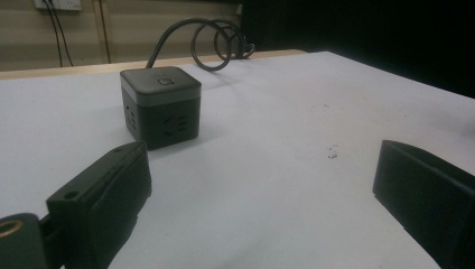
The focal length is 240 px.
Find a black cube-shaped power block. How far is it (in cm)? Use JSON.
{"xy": [160, 90], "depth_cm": 19.9}
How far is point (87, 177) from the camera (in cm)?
6.4
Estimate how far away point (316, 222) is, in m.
0.18
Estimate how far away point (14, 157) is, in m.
0.19
